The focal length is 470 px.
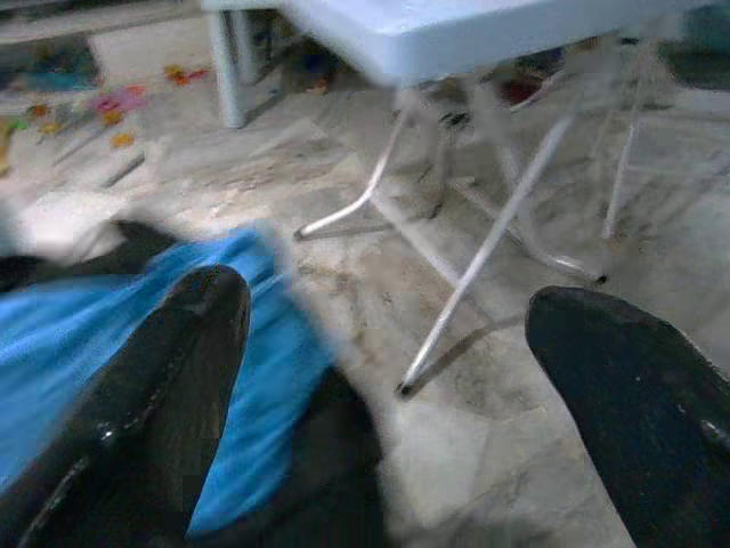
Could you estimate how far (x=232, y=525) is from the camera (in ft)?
0.749

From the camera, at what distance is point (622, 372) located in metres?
0.073

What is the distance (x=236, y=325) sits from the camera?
0.300 ft

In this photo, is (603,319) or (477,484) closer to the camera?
(603,319)

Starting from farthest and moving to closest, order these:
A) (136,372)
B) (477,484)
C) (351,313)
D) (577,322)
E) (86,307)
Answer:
(351,313), (477,484), (86,307), (577,322), (136,372)

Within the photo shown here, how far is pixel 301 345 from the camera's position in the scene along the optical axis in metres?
0.277

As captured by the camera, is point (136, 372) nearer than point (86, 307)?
Yes

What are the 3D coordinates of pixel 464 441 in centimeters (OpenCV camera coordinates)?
(16.9, 30.4, 84.1)

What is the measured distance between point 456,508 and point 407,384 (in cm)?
22.8

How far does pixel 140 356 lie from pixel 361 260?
1.083 metres

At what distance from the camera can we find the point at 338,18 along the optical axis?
1.316 feet

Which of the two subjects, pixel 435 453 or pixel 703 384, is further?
pixel 435 453

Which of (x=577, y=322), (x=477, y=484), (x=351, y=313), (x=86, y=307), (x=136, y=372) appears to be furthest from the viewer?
(x=351, y=313)

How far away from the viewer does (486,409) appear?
882mm

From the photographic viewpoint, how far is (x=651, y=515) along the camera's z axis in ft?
0.222

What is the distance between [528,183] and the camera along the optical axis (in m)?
0.803

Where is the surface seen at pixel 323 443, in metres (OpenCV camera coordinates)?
(-0.027, 0.095, 0.258)

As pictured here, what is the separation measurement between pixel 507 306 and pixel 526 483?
0.384 m

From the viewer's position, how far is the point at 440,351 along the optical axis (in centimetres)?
96.8

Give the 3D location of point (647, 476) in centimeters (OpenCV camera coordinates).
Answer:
(4.0, 3.0, 6.8)

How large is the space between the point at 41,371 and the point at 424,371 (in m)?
0.776

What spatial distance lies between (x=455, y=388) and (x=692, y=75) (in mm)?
811
